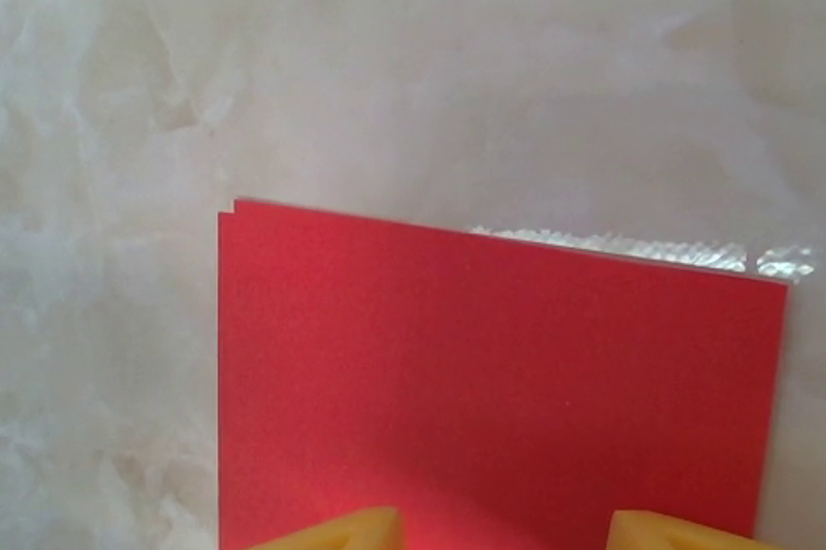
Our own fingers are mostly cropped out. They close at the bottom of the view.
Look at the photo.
Please estimate how far the red paper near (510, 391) lies ahead of the gripper tips along its pointing axis. Measure in centimetres.
=> 1.2 centimetres.
gripper cam: up or down to line up with the red paper?
[A] down
[B] up
=> B
